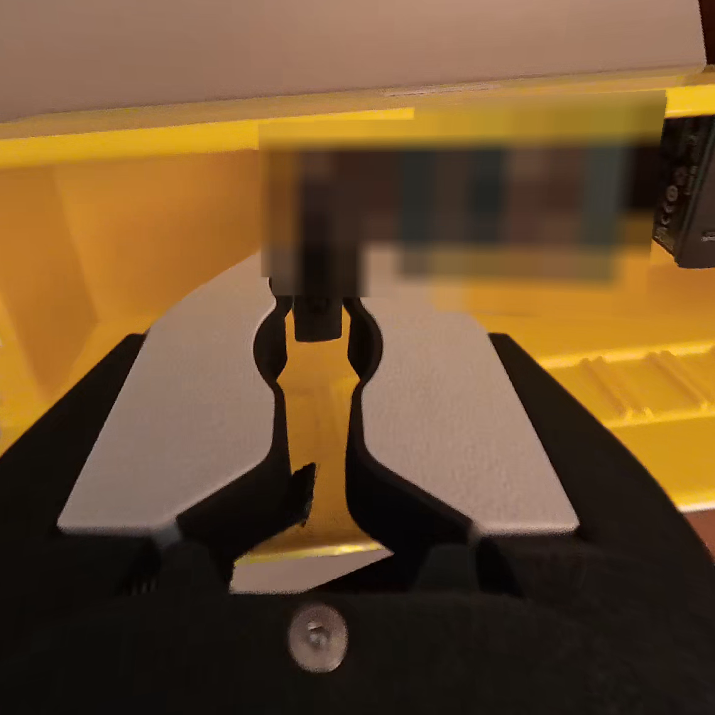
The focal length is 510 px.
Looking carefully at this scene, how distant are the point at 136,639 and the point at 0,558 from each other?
2.3 centimetres

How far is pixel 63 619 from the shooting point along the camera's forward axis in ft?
0.186

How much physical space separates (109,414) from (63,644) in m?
0.034

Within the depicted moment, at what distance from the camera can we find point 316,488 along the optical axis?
0.143m

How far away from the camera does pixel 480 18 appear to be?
15.3 centimetres

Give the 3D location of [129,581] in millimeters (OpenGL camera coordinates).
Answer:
(-27, -25, -61)

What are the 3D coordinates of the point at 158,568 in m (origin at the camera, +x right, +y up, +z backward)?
(-0.025, -0.025, -0.065)

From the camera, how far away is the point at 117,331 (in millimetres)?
188

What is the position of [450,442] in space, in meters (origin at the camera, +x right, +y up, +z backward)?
(0.013, -0.011, -0.078)

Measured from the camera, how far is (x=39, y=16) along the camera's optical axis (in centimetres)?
13.2

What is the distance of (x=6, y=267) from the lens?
13.4 centimetres

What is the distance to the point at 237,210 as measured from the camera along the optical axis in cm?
17.5

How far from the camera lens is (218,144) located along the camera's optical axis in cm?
7.1

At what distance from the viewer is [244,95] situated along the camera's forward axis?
0.155 m
